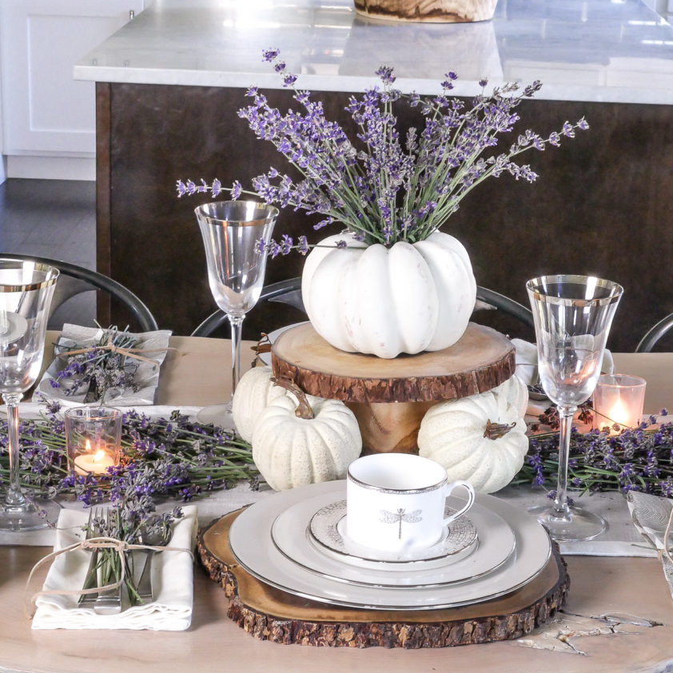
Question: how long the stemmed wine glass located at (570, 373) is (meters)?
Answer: 0.246

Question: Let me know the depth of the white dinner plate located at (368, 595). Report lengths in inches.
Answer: 63.0

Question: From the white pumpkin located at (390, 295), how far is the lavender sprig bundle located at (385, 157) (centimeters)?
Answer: 13.0

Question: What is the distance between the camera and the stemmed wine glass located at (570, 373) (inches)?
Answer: 69.5

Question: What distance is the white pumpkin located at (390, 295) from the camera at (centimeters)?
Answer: 180.7

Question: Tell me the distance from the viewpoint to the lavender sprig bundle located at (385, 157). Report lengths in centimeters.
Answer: 179.4

